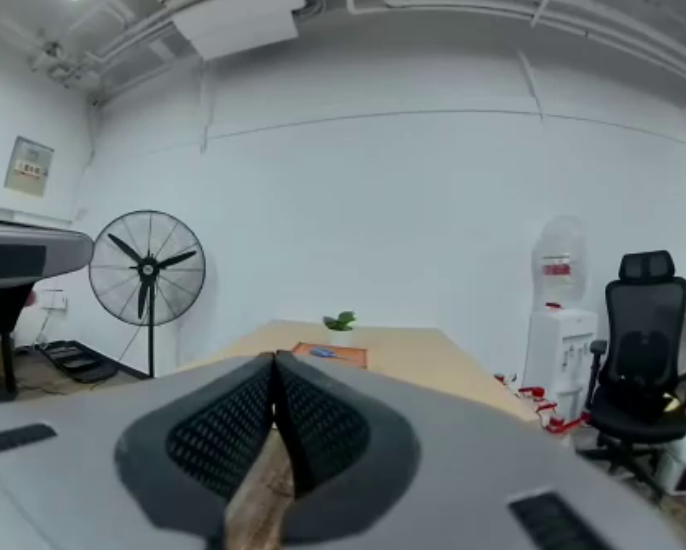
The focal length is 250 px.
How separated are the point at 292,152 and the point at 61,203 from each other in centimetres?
244.7

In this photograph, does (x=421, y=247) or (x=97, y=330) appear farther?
(x=97, y=330)

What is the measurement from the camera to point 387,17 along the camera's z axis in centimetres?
144.7

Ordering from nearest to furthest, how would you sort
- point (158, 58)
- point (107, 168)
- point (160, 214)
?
point (160, 214), point (158, 58), point (107, 168)

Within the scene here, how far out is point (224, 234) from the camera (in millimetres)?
1563

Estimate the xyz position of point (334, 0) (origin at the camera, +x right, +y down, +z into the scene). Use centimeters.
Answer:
(8.4, -217.4, 132.1)

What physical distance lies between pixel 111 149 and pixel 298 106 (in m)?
2.054

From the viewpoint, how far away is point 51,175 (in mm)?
1242

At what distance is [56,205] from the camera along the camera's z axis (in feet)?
4.482

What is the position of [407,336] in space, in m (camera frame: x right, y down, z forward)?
(0.325, 0.311, 1.294)

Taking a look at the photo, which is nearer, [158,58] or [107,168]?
[158,58]

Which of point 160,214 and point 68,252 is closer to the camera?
point 68,252

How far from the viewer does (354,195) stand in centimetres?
150.2

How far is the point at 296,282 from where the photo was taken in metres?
1.539

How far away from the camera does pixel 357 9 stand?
3.612ft

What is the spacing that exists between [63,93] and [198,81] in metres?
1.613

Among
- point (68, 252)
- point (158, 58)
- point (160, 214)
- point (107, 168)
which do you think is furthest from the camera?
point (107, 168)

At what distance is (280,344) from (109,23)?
2841 mm

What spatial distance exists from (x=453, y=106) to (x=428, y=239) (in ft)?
3.065

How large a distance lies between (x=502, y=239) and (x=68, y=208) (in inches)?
147.22

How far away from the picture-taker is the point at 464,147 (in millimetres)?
1450

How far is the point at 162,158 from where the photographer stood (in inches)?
62.33

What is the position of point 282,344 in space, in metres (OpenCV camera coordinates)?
(-0.252, 0.307, 1.056)
